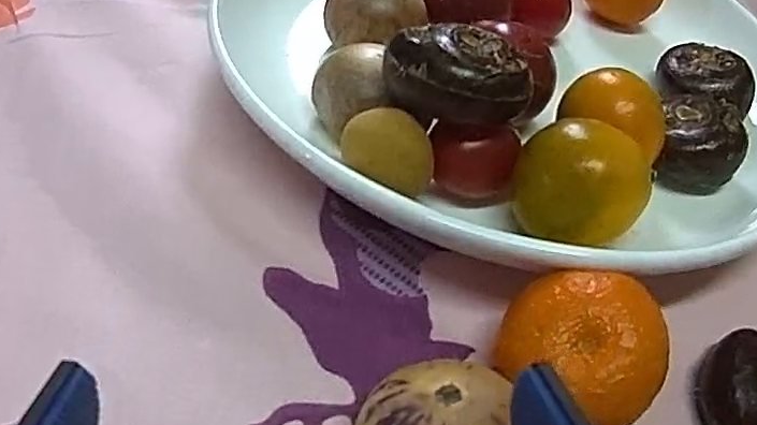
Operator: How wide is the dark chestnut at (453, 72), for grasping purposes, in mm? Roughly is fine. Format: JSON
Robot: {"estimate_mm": 43}
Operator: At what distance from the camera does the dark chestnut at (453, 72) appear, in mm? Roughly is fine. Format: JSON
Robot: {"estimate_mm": 181}
